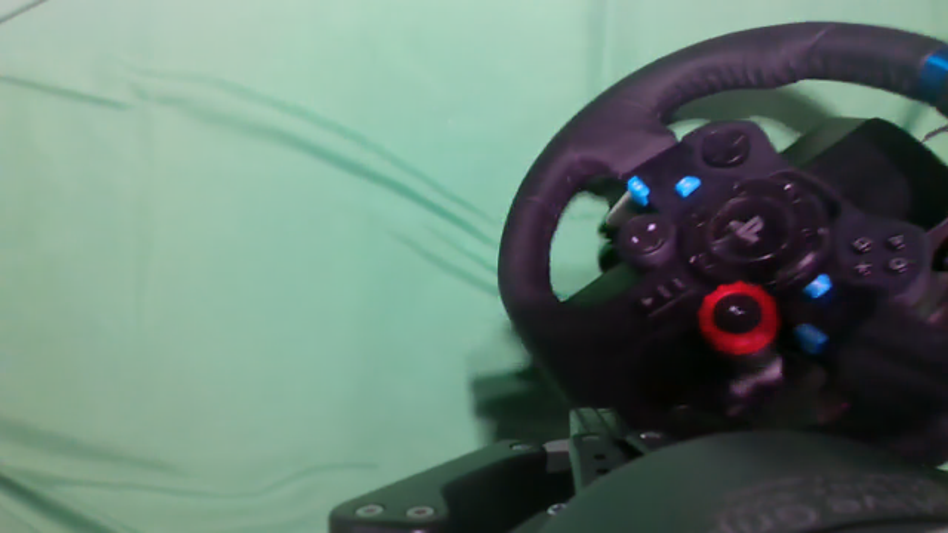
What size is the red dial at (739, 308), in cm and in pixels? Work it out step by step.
Actual size ≈ 3.7 cm
Edges: (739, 282), (739, 356)
Apparent size = 356 - 282 = 74 px
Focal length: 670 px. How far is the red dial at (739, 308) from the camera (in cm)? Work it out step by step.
Distance = focal length · actual size / apparent size = 670 · 3.7 / 74 = 33.5 cm
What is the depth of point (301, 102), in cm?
49.7
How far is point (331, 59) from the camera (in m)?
0.495
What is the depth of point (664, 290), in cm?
35.0
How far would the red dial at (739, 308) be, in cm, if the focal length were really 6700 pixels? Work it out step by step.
Distance = focal length · actual size / apparent size = 6700 · 3.7 / 74 = 335.0 cm
